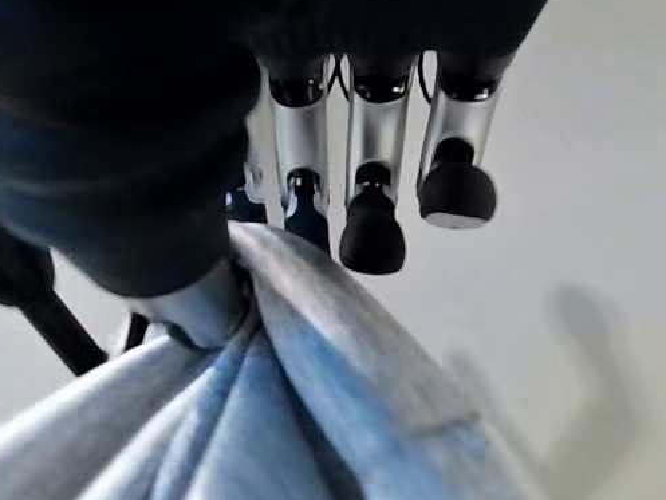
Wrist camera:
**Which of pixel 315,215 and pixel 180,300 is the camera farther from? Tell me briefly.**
pixel 315,215

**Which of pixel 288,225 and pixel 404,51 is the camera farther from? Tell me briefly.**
pixel 288,225

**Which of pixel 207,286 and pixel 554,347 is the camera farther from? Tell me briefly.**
pixel 554,347

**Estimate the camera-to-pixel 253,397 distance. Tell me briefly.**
It's about 86 mm away.

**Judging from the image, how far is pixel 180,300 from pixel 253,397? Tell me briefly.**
I'd say 25 mm.

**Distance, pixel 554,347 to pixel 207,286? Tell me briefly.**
It's about 329 mm.

